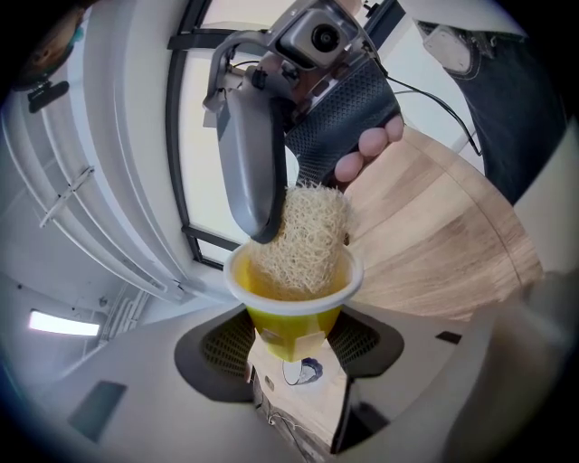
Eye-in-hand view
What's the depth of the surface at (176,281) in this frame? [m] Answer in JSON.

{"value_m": 2.181}

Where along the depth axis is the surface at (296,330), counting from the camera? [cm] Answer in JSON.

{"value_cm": 5.3}

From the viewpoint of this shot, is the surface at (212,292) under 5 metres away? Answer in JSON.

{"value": true}

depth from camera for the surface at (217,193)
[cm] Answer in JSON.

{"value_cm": 107.7}

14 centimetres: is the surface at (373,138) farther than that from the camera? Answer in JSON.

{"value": false}

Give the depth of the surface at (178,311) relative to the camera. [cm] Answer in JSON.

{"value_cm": 219.4}

